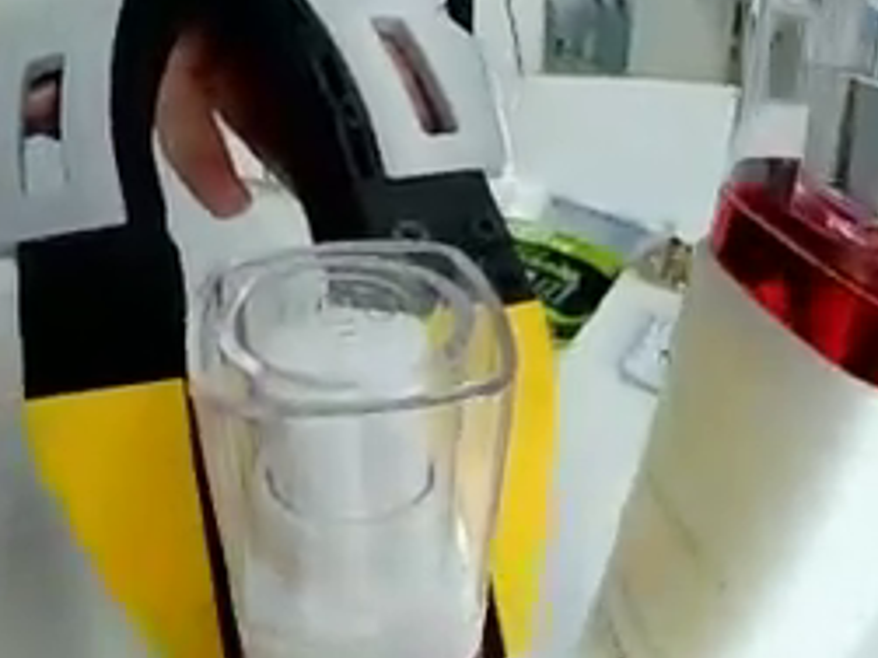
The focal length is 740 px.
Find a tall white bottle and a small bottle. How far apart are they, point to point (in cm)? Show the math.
Tall white bottle: at (855, 351), depth ≈ 6.2 cm
Small bottle: at (362, 544), depth ≈ 6.9 cm
Gap in the image plane ≈ 5.3 cm
Depth gap = 6.9 - 6.2 = 0.7 cm
Total distance = sqrt(gap in the image plane^2 + depth gap^2) = sqrt(5.3^2 + 0.7^2) = 5.3 cm
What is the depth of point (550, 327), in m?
0.28
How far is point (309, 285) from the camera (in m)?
0.07
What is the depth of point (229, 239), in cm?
35.5
